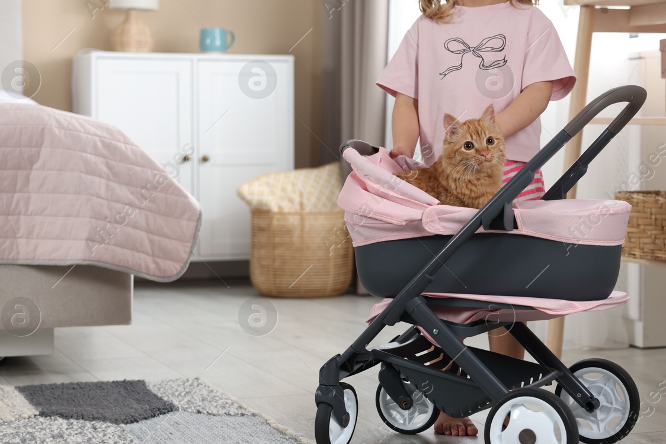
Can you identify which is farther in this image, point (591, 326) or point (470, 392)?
point (591, 326)

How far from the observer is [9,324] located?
2348 millimetres

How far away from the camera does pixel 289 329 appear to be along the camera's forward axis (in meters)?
3.04

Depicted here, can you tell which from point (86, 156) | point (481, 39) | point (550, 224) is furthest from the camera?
point (86, 156)

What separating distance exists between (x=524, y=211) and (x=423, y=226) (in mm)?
168

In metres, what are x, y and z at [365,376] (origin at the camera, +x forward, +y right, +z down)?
(2.36, 0.08, 0.39)

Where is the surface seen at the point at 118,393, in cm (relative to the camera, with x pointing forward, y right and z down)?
(215, -48, 39)

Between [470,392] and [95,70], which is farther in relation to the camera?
[95,70]

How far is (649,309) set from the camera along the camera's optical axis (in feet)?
8.98

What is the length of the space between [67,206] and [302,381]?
28.3 inches

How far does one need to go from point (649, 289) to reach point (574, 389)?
113 cm

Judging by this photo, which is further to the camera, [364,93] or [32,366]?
[364,93]

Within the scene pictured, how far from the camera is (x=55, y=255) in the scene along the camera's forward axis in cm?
231

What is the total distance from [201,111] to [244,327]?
1240 mm

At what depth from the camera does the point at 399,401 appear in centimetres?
180

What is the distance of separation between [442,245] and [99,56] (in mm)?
2637

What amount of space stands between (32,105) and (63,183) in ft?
1.13

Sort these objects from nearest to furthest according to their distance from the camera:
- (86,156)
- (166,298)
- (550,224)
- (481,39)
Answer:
1. (550,224)
2. (481,39)
3. (86,156)
4. (166,298)

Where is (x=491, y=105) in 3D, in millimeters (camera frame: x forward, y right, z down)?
(1652, 283, -208)

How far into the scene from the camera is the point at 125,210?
2365mm

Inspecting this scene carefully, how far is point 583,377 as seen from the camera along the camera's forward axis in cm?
179

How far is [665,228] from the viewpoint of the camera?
2.37 m

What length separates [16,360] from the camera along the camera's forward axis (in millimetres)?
2593
